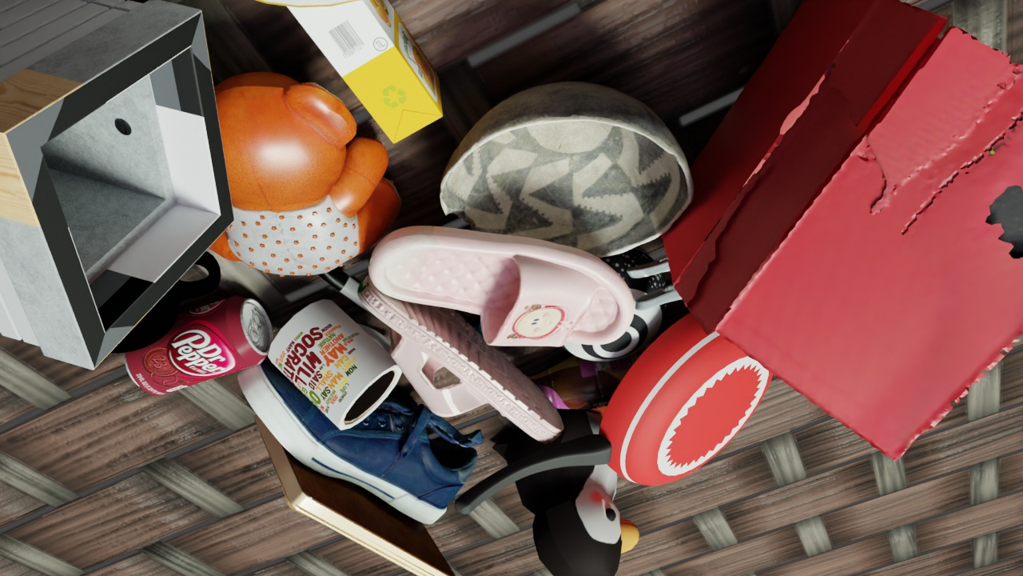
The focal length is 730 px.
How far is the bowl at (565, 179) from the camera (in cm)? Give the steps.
Edges: (440, 181), (693, 181)
Actual size across the view ≈ 18.6 cm
Apparent size = 693 - 440 = 253 px
Distance from the camera = focal length * actual size / apparent size = 730 * 18.6 / 253 = 53.7 cm
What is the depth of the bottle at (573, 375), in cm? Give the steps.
Edges: (502, 349), (644, 348)
Actual size across the view ≈ 14.5 cm
Apparent size = sqrt((644 - 502)^2 + (349 - 348)^2) = 142 px
Distance from the camera = focal length * actual size / apparent size = 730 * 14.5 / 142 = 74.5 cm
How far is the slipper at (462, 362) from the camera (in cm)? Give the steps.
Edges: (368, 283), (557, 436)
Actual size across the view ≈ 22.0 cm
Apparent size = sqrt((557 - 368)^2 + (436 - 283)^2) = 243 px
Distance from the camera = focal length * actual size / apparent size = 730 * 22.0 / 243 = 66.1 cm
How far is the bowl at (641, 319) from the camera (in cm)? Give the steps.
Edges: (643, 250), (593, 362)
Actual size across the view ≈ 11.3 cm
Apparent size = sqrt((643 - 593)^2 + (362 - 250)^2) = 123 px
Distance from the camera = focal length * actual size / apparent size = 730 * 11.3 / 123 = 67.1 cm
